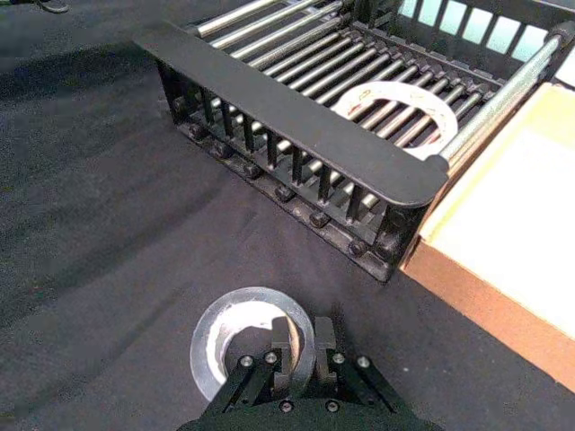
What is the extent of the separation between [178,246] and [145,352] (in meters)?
0.068

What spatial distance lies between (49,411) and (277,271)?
135 mm

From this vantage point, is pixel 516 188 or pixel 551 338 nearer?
pixel 551 338

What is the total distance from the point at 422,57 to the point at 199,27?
215 millimetres

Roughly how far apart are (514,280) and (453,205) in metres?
0.062

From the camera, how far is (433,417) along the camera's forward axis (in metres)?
0.171

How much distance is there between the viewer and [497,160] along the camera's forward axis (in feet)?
0.894

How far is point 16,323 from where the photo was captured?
7.82 inches

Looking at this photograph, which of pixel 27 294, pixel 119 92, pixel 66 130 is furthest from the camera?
pixel 119 92

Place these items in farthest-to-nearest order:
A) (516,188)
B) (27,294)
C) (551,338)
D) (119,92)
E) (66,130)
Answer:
(119,92)
(66,130)
(516,188)
(27,294)
(551,338)

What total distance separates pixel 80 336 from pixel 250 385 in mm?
112

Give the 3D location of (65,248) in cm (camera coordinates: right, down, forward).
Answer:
(-14.7, 1.8, 22.9)

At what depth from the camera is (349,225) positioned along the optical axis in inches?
8.51

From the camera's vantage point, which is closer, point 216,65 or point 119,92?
point 216,65

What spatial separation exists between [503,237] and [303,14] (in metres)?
0.280

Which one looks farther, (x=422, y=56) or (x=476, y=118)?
(x=422, y=56)

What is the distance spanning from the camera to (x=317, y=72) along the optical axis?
0.331m

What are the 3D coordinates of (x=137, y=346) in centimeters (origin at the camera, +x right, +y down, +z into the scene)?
(-8.3, 6.8, 19.1)

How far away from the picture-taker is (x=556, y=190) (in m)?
0.258

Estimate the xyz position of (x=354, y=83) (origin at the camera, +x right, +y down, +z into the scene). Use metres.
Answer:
(0.060, -0.126, 0.326)

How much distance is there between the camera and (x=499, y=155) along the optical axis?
10.52 inches

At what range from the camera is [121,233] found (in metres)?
0.236

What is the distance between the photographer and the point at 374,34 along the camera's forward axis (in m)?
0.363
